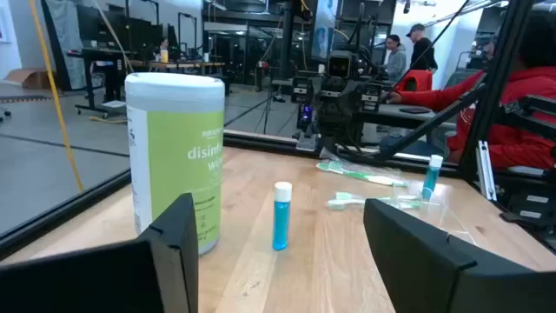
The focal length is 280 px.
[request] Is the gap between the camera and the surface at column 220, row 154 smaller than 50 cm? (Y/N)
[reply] Y
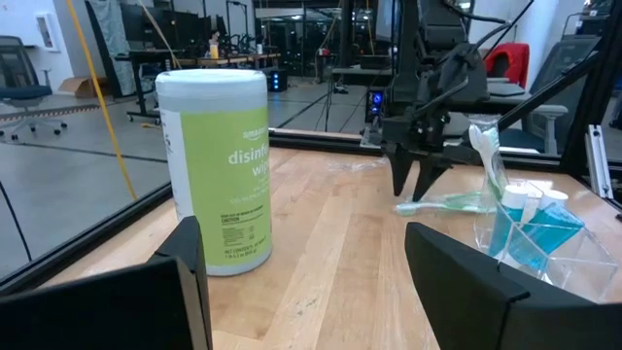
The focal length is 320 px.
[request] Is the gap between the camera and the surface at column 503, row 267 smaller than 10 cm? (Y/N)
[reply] Y
